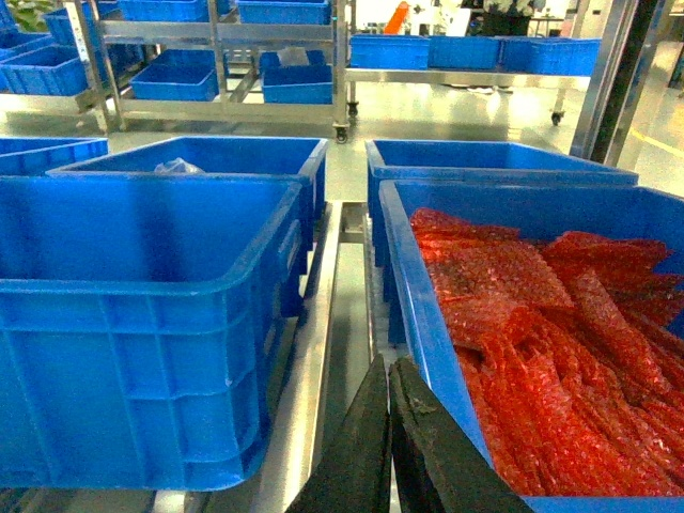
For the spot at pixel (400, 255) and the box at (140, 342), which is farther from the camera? The farther one is the spot at pixel (400, 255).
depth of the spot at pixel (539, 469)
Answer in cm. Around 22.3 centimetres.
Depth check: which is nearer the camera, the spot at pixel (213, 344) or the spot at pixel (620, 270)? Going with the spot at pixel (213, 344).
